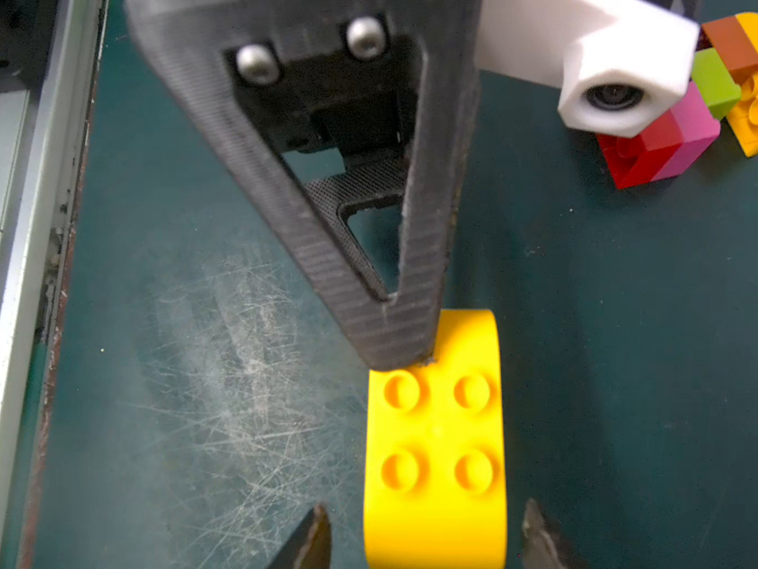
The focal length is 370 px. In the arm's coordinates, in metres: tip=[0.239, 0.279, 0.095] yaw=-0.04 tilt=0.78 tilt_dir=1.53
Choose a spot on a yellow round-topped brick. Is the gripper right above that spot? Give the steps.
Yellow round-topped brick: at (434, 445)
Where the gripper would land: (416, 531)
Gap right in the image ≈ 0.004 m
Gap up in the image ≈ 0.019 m
Image right, in the arm's axes = (cos(yaw), sin(yaw)) = (cos(-0.04), sin(-0.04)) = (0.999, -0.040)
Image up, in the arm's axes = (-sin(yaw), cos(yaw)) = (0.040, 0.999)
Move = gap right · image right + gap up · image up = 0.004 · (0.999, -0.040) + 0.019 · (0.040, 0.999) = (0.005, 0.019) m
New position = tip + move = (0.239, 0.279) + (0.005, 0.019) = (0.244, 0.298) m
Length of the move = √(0.005² + 0.019²) = 0.01965 m
Lined up (within 0.02 m)? 0.01965 < 0.02, so yes
